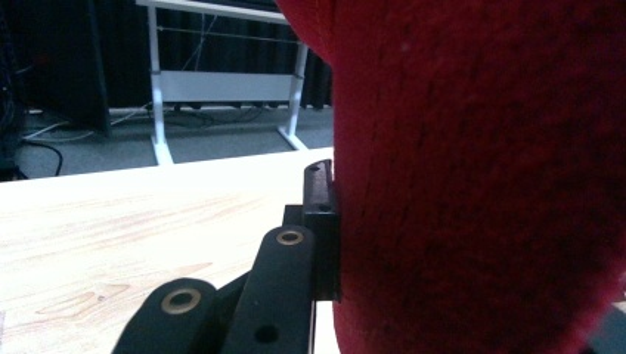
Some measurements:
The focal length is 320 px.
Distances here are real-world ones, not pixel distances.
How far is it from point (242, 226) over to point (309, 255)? 310mm
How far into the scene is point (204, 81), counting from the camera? 1546mm
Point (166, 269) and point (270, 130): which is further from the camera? Point (270, 130)
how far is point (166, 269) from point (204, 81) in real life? 1421mm
